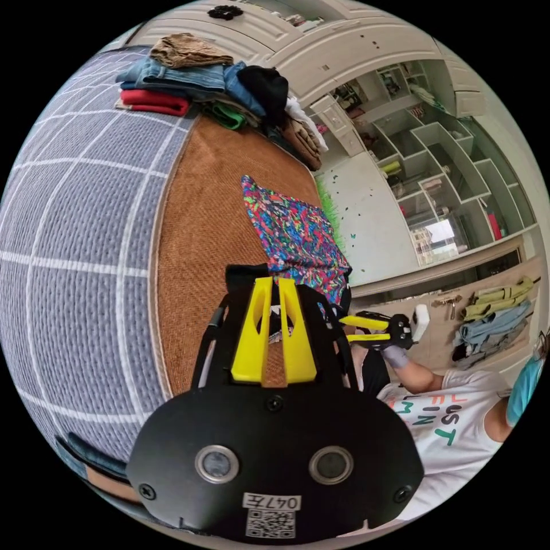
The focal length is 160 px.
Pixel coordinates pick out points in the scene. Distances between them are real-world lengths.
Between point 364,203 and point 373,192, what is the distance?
0.240 meters

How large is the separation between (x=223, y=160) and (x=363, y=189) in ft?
7.815

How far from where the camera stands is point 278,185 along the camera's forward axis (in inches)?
30.99

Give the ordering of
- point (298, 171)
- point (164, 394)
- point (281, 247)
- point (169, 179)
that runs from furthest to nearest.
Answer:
point (298, 171), point (281, 247), point (169, 179), point (164, 394)

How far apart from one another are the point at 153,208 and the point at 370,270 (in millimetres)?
2481

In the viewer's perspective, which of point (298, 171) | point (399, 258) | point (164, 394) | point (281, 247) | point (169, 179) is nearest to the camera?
point (164, 394)

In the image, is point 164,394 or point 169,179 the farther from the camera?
point 169,179

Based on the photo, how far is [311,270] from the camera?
74.7cm

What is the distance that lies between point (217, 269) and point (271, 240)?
26.5cm

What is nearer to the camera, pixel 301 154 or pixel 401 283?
pixel 301 154

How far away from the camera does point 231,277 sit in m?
0.449

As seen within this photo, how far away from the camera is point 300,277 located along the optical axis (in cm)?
67.6

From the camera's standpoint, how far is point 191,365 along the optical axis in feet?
1.014

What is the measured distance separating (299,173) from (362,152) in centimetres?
210.5

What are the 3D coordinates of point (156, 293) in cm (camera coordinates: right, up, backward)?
(-27.0, -3.1, -30.0)

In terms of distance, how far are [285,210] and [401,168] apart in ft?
8.866

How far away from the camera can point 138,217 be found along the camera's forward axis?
0.294 metres

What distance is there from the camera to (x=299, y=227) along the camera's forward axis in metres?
0.794

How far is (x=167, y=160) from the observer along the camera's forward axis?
1.215ft

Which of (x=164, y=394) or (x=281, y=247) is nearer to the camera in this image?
(x=164, y=394)

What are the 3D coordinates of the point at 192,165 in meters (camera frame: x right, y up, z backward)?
(-0.300, 0.406, -0.439)

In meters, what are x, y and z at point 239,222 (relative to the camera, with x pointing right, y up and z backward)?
(-0.131, 0.202, -0.534)

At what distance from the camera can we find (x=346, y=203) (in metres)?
2.290
